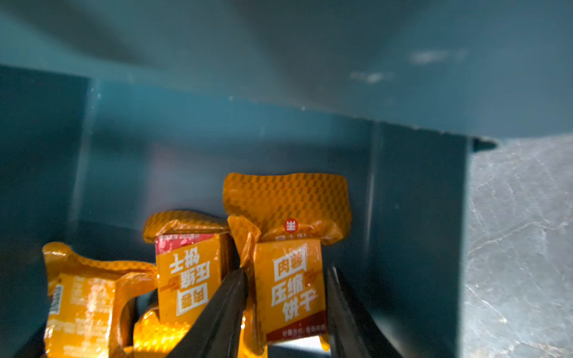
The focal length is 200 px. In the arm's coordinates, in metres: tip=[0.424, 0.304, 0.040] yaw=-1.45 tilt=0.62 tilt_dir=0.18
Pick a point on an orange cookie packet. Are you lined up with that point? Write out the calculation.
Orange cookie packet: at (289, 213)
Going straight down, the gripper lands at: (283, 287)
Gap right in the image ≈ 0.003 m
Gap up in the image ≈ 0.033 m
Image right, in the arm's axes = (cos(yaw), sin(yaw)) = (cos(-1.45), sin(-1.45)) = (0.121, -0.993)
Image up, in the arm's axes = (-sin(yaw), cos(yaw)) = (0.993, 0.121)
Move = gap right × image right + gap up × image up = 0.003 × (0.121, -0.993) + 0.033 × (0.993, 0.121) = (0.033, 0.001) m
Goal = tip + move = (0.424, 0.304) + (0.033, 0.001) = (0.457, 0.305) m
Length of the move = √(0.033² + 0.001²) = 0.033 m
Lined up (within 0.02 m)? 0.033 ≥ 0.02, so no
